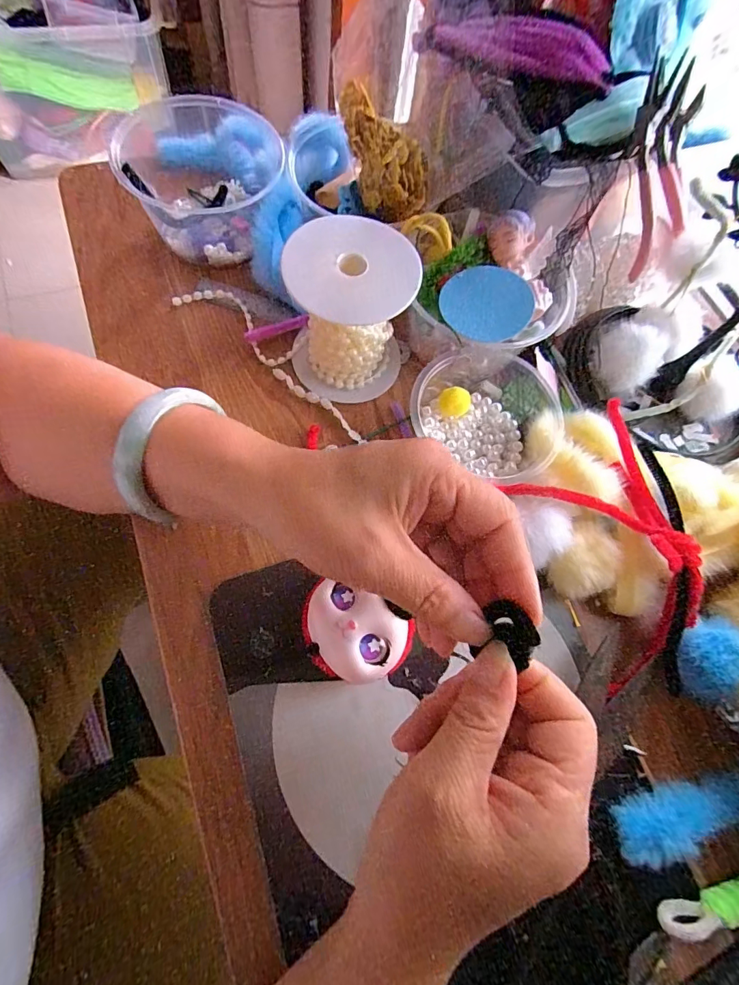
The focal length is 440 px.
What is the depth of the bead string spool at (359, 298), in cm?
29.0
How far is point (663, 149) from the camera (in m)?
0.280
